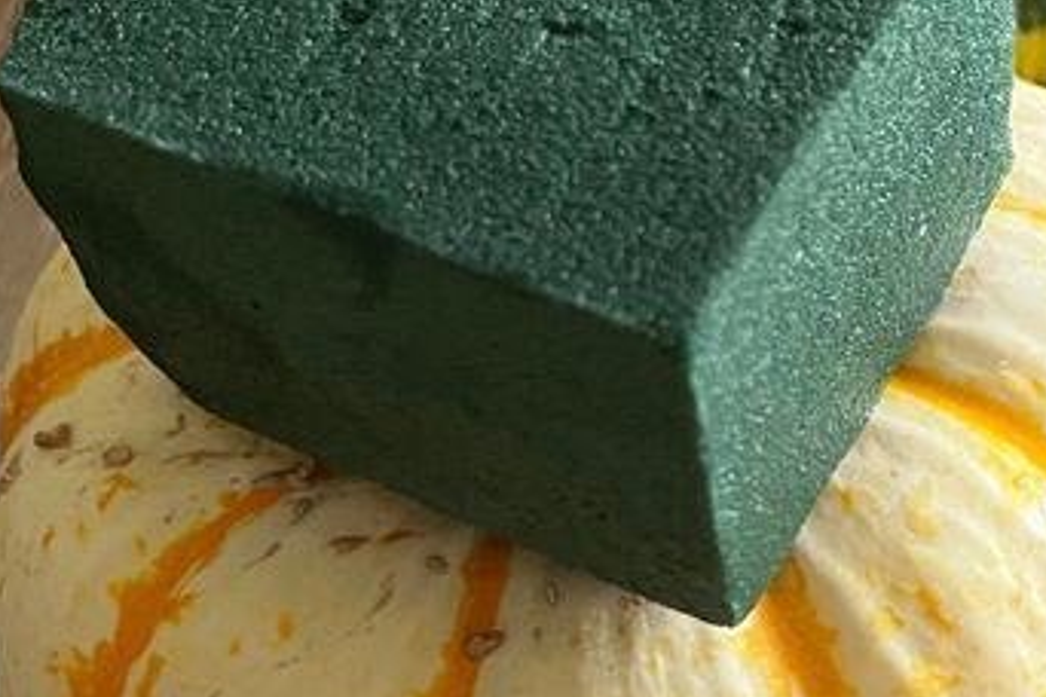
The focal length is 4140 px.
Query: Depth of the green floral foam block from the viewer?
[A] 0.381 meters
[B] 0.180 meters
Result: [A]
